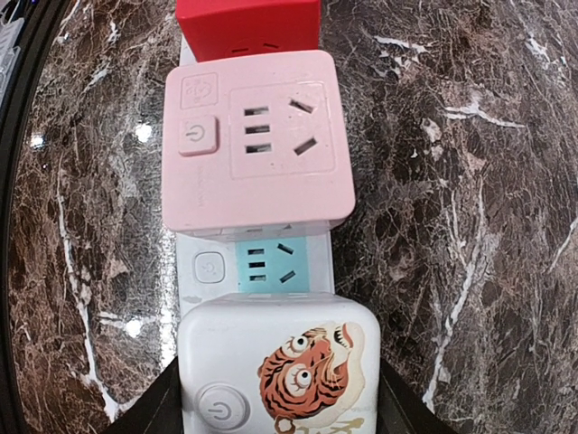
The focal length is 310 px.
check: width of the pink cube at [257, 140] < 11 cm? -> yep
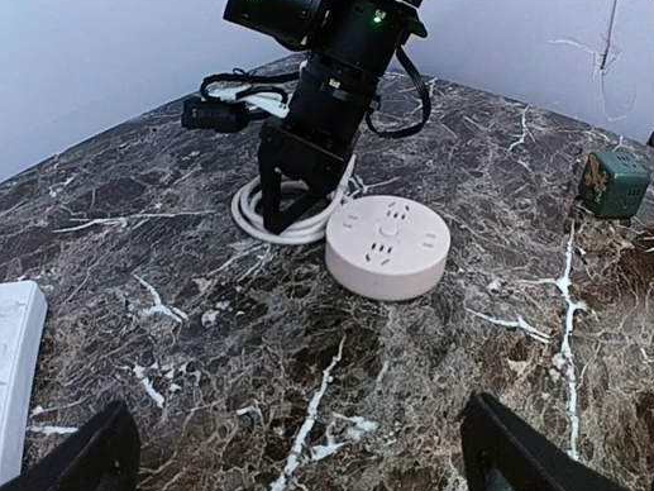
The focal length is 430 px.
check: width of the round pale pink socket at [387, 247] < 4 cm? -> nope
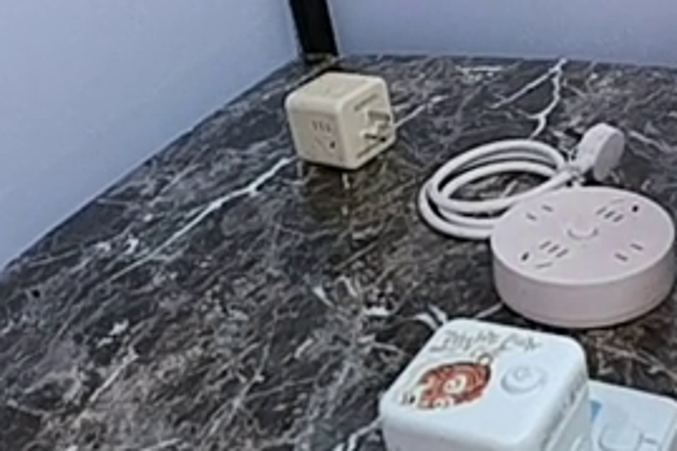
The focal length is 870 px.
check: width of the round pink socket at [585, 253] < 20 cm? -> yep
